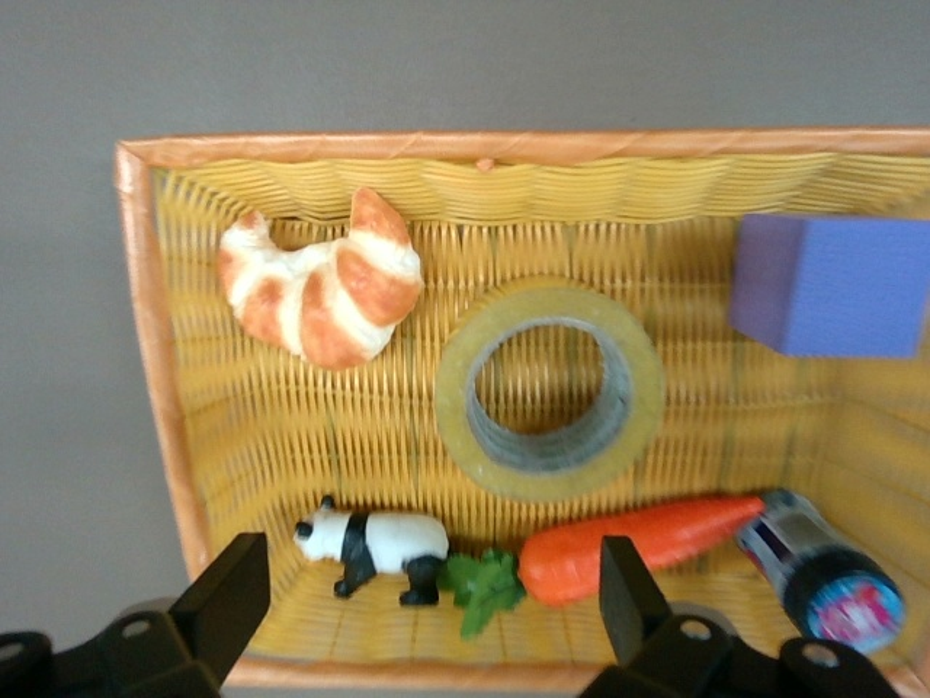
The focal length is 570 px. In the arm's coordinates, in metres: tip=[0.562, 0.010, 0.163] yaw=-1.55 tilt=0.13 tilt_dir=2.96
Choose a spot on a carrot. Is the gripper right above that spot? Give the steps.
Carrot: pixel (560, 559)
Where the gripper would land: (454, 430)
Error right in the picture: about 0.056 m
Error up in the picture: about -0.086 m
Picture right, in the arm's axes = (cos(yaw), sin(yaw)) = (cos(-1.55), sin(-1.55)) = (0.021, -1.000)
Picture up, in the arm's axes = (-sin(yaw), cos(yaw)) = (1.000, 0.021)
Move = error right * picture right + error up * picture up = 0.056 * (0.021, -1.000) + (-0.086) * (1.000, 0.021) = (-0.085, -0.058) m
Target = tip + move = (0.562, 0.010) + (-0.085, -0.058) = (0.477, -0.048) m
Length of the move = sqrt((-0.085)^2 + (-0.058)^2) = 0.103 m
Lined up (within 0.02 m)? 0.103 >= 0.02, so no
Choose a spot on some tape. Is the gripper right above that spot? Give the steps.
Tape: pixel (570, 461)
Where the gripper would land: (454, 430)
Error right in the picture: about 0.060 m
Error up in the picture: about -0.022 m
Picture right, in the arm's axes = (cos(yaw), sin(yaw)) = (cos(-1.55), sin(-1.55)) = (0.021, -1.000)
Picture up, in the arm's axes = (-sin(yaw), cos(yaw)) = (1.000, 0.021)
Move = error right * picture right + error up * picture up = 0.060 * (0.021, -1.000) + (-0.022) * (1.000, 0.021) = (-0.021, -0.060) m
Target = tip + move = (0.562, 0.010) + (-0.021, -0.060) = (0.541, -0.050) m
Length of the move = sqrt((-0.021)^2 + (-0.060)^2) = 0.064 m
Lined up (within 0.02 m)? 0.064 >= 0.02, so no
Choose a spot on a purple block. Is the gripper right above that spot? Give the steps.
Purple block: pixel (824, 287)
Where the gripper would land: (454, 430)
Error right in the picture: about 0.164 m
Error up in the picture: about 0.070 m
Picture right, in the arm's axes = (cos(yaw), sin(yaw)) = (cos(-1.55), sin(-1.55)) = (0.021, -1.000)
Picture up, in the arm's axes = (-sin(yaw), cos(yaw)) = (1.000, 0.021)
Move = error right * picture right + error up * picture up = 0.164 * (0.021, -1.000) + 0.070 * (1.000, 0.021) = (0.073, -0.163) m
Target = tip + move = (0.562, 0.010) + (0.073, -0.163) = (0.635, -0.153) m
Length of the move = sqrt(0.073^2 + (-0.163)^2) = 0.179 m
Lined up (within 0.02 m)? 0.179 >= 0.02, so no
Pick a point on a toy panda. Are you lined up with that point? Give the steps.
Toy panda: pixel (382, 541)
Where the gripper would land: (454, 430)
Error right in the picture: about -0.044 m
Error up in the picture: about -0.073 m
Picture right, in the arm's axes = (cos(yaw), sin(yaw)) = (cos(-1.55), sin(-1.55)) = (0.021, -1.000)
Picture up, in the arm's axes = (-sin(yaw), cos(yaw)) = (1.000, 0.021)
Move = error right * picture right + error up * picture up = -0.044 * (0.021, -1.000) + (-0.073) * (1.000, 0.021) = (-0.074, 0.042) m
Target = tip + move = (0.562, 0.010) + (-0.074, 0.042) = (0.488, 0.052) m
Length of the move = sqrt((-0.074)^2 + 0.042^2) = 0.085 m
Lined up (within 0.02 m)? 0.085 >= 0.02, so no
